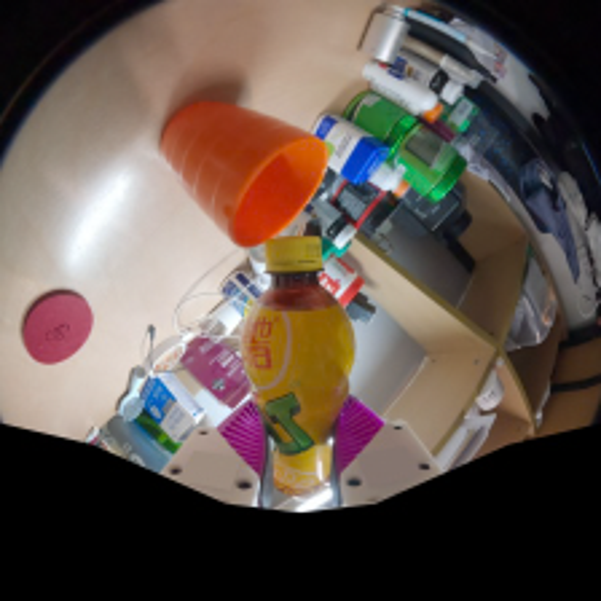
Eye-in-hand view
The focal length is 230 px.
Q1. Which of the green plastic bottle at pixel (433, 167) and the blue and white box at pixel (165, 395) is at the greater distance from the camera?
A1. The blue and white box.

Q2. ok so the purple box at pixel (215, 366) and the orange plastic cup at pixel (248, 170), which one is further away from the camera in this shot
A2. The purple box.

